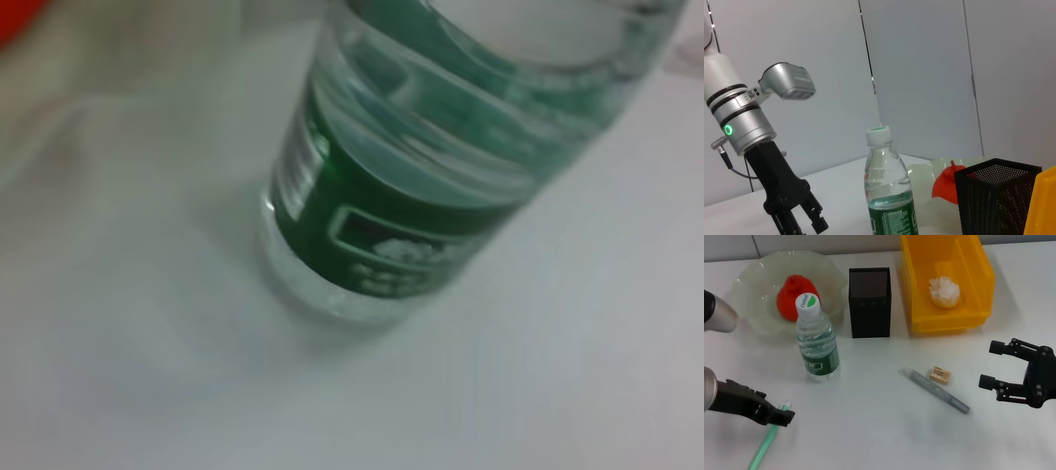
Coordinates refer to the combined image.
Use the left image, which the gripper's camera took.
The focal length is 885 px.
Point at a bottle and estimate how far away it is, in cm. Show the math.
Position in the image: (434, 140)
Endpoints: (321, 32), (607, 127)
Apparent span = sqrt((607 - 321)^2 + (127 - 32)^2) = 301 px
Actual span: about 5.6 cm
Distance = focal length * actual span / apparent span = 885 * 5.6 / 301 = 16.5 cm
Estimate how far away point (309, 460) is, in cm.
23.6
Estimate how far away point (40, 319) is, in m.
0.243
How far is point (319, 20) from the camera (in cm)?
29.7
